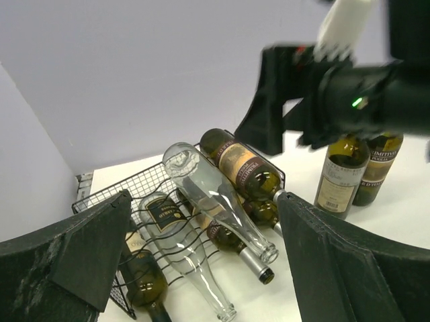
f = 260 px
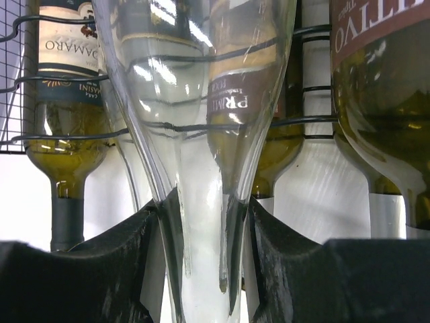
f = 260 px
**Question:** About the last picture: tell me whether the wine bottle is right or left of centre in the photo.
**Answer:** right

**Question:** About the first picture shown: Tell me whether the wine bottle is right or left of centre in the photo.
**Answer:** left

